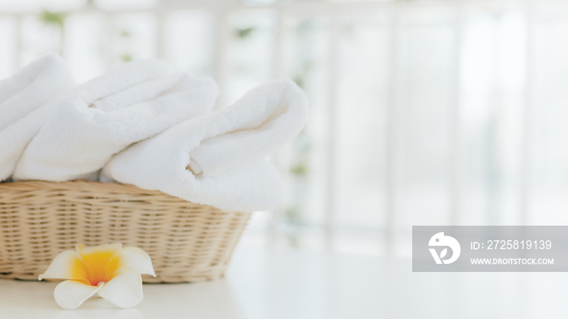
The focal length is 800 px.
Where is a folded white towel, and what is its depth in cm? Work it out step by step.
Position in the image: (220, 152)
Endpoints: (105, 179), (306, 119)
Size in the image = sqrt((306 - 105)**2 + (179 - 119)**2) = 210 px
Actual size ~ 14.3 cm
Depth = focal length * actual size / size in the image = 800 * 14.3 / 210 = 54.5 cm
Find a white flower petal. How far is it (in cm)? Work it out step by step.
Position in the image: (74, 293)
Endpoints: (54, 297), (103, 286)
Size in the image = sqrt((103 - 54)**2 + (297 - 286)**2) = 50 px
Actual size ~ 3.2 cm
Depth = focal length * actual size / size in the image = 800 * 3.2 / 50 = 51.2 cm
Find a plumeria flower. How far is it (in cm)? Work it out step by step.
Position in the image: (100, 274)
Endpoints: (39, 279), (153, 270)
Size in the image = sqrt((153 - 39)**2 + (279 - 270)**2) = 114 px
Actual size ~ 7.6 cm
Depth = focal length * actual size / size in the image = 800 * 7.6 / 114 = 53.3 cm
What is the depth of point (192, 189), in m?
0.519
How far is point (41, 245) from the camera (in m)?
0.568
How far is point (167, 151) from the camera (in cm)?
52.3
